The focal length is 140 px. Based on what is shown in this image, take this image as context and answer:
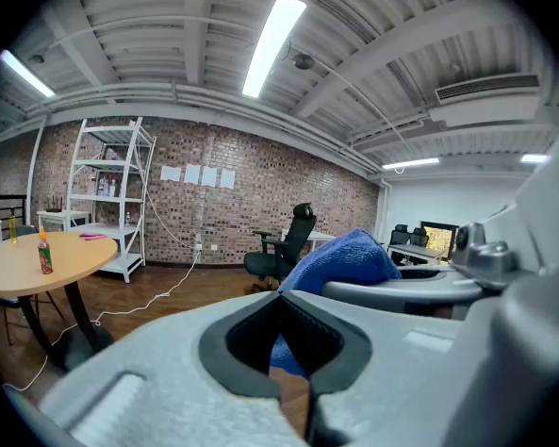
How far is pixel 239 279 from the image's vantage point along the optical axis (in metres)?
2.04

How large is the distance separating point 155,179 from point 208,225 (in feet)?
3.61

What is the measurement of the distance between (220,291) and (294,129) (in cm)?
273.1

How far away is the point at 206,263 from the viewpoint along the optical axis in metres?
2.17

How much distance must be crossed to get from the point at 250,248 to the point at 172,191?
5.109 feet

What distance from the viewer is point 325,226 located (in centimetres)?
319.7

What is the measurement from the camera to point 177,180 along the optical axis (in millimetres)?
1839

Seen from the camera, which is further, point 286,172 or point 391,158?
point 391,158

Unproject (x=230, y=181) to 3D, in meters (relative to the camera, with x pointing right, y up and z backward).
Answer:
(-0.793, 0.680, -2.195)

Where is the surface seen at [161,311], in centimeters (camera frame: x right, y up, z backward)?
(-116.3, -87.0, -103.5)

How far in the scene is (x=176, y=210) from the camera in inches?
74.31

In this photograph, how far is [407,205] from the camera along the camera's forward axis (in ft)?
10.50

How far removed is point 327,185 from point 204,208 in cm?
256.6

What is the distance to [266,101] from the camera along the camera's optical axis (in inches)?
79.34

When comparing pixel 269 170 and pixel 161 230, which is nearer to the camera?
pixel 161 230

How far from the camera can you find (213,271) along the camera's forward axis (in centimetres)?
215.5

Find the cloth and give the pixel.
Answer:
(342, 259)

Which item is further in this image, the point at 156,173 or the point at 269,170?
the point at 269,170
